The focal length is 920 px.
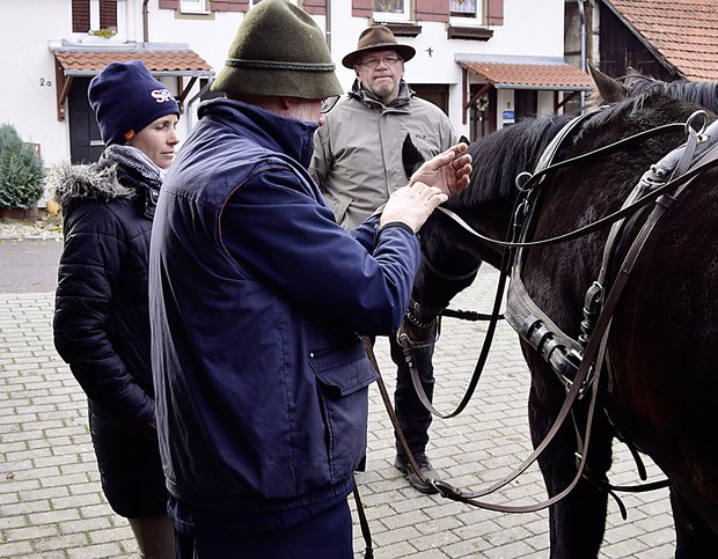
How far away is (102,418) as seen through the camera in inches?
114

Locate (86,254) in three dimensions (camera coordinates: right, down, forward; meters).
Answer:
(-0.82, -0.08, 2.74)

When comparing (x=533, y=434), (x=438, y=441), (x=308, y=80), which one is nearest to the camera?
(x=308, y=80)

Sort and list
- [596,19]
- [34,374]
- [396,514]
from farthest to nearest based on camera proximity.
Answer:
[596,19]
[34,374]
[396,514]

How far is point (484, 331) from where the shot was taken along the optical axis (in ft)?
27.7

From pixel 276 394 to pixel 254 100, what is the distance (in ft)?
2.22

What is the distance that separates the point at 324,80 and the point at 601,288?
0.91m

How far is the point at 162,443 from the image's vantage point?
2.21 metres

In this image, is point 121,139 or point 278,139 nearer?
point 278,139

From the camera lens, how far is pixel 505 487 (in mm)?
4691

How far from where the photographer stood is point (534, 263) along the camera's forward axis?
2.81 m

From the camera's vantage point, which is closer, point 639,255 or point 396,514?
point 639,255

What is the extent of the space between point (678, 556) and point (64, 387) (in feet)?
14.7

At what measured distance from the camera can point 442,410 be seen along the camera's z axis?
5.97 m

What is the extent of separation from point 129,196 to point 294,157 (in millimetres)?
915

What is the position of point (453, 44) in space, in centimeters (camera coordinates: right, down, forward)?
(192, -479, 1867)

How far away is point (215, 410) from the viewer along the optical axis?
6.55 ft

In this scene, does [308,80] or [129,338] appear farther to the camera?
[129,338]

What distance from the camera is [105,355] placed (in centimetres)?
272

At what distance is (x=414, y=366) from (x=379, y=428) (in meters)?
1.74

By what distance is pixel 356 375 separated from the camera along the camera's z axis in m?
2.05

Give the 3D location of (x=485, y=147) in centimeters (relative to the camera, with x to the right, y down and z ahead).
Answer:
(46, -48, 334)

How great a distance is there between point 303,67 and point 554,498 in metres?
1.51
